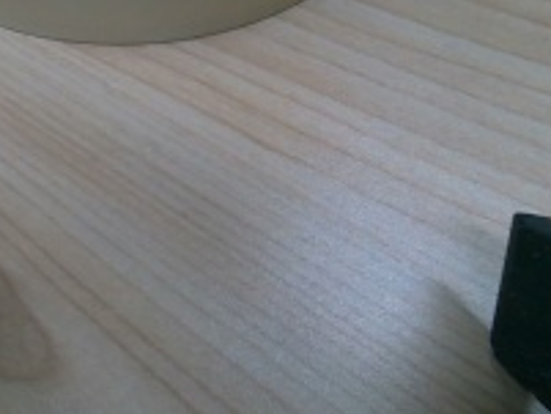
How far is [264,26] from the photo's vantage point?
12.9 cm

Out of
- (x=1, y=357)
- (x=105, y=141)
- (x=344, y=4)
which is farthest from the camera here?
(x=344, y=4)

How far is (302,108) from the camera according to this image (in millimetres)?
121

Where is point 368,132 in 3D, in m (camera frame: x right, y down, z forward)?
(0.017, -0.014, 0.121)

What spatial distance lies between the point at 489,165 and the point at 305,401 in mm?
58

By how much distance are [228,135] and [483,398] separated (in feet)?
0.202

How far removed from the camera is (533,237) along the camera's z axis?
8.3cm

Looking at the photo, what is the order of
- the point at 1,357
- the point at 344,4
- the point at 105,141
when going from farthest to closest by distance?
the point at 344,4
the point at 105,141
the point at 1,357

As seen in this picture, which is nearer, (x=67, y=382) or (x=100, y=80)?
(x=67, y=382)

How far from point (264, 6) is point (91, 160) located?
49 mm

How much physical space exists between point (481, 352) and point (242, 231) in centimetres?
4.3

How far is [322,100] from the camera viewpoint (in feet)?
0.403

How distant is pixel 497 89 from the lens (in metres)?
0.131

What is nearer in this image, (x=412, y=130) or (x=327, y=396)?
(x=327, y=396)

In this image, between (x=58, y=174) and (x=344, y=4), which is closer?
(x=58, y=174)

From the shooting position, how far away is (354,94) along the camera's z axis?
0.124 m

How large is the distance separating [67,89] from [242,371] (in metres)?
0.064

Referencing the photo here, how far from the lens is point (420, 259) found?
0.110 metres

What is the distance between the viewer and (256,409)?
0.308 ft

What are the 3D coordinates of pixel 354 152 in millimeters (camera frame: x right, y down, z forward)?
(14, -11, 118)

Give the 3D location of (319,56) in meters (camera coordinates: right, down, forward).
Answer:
(0.009, -0.032, 0.128)

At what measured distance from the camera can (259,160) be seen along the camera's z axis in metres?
0.114

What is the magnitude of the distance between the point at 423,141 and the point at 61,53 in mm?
75
